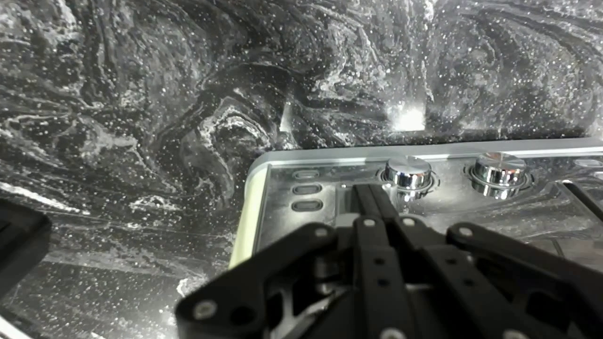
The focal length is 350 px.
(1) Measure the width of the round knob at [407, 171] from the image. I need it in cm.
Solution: around 2.7 cm
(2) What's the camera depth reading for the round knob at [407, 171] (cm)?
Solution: around 21.0 cm
